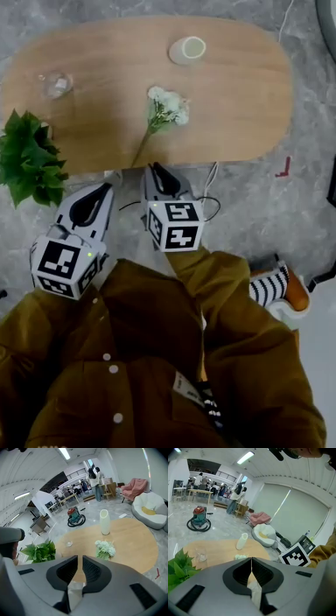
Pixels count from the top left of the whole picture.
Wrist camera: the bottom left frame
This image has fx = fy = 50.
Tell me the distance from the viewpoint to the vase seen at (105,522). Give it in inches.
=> 12.6
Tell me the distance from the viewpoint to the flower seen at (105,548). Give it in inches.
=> 10.5
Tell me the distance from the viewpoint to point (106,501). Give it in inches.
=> 75.1
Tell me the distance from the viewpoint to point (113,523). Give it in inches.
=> 18.2
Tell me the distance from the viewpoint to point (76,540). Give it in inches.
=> 19.7
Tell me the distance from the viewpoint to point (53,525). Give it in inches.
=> 93.0
